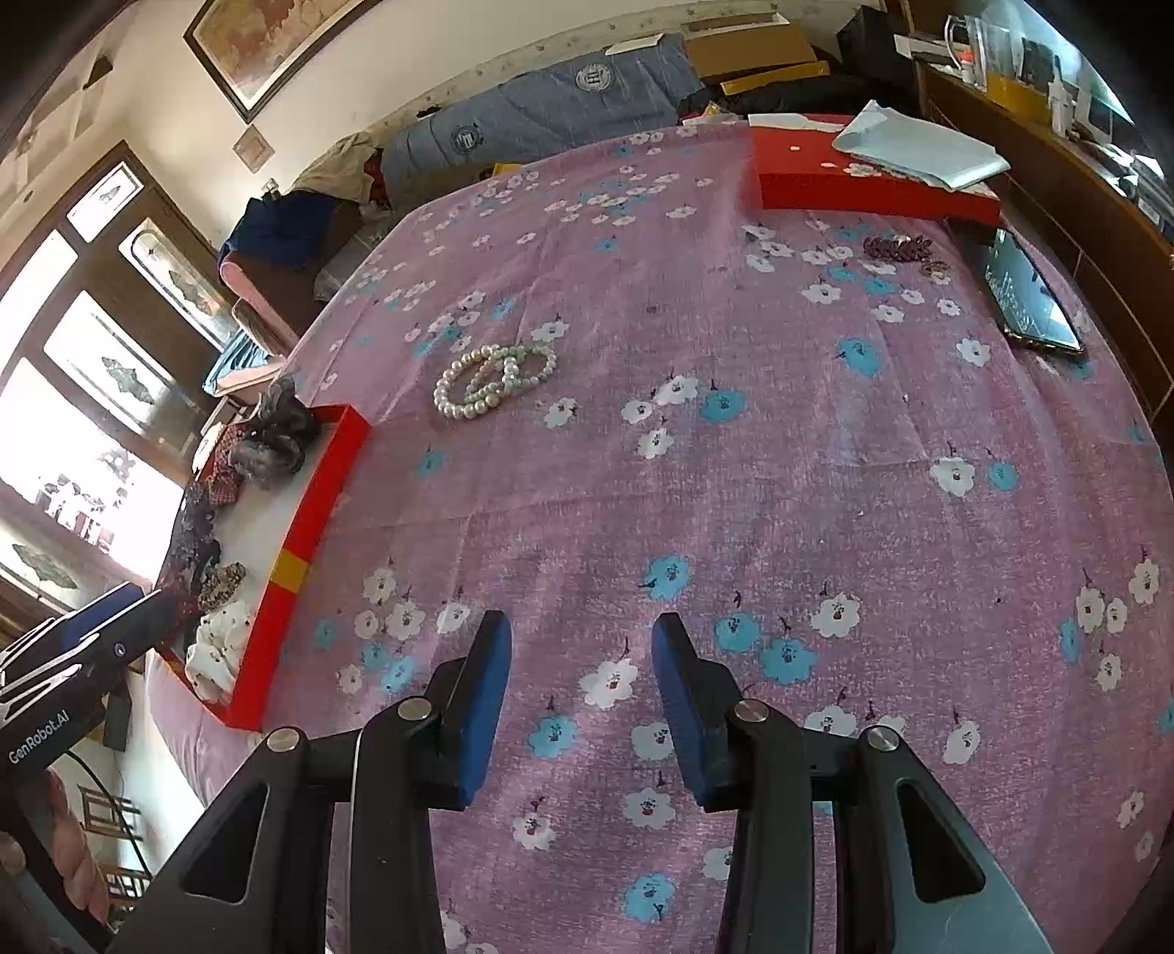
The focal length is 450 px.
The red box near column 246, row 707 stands 0.9 in high.
